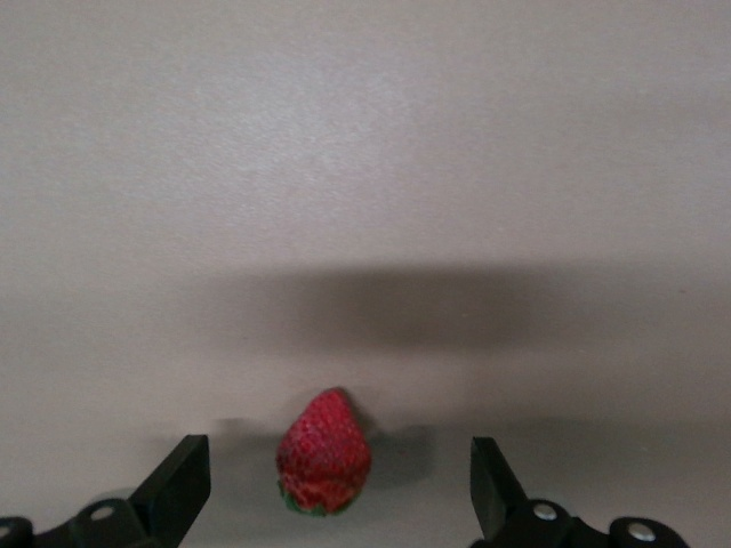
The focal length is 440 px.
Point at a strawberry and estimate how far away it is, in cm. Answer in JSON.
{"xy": [323, 453], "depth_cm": 14.1}
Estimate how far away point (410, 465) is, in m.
0.16
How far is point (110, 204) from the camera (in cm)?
14.9
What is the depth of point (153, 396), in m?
0.16
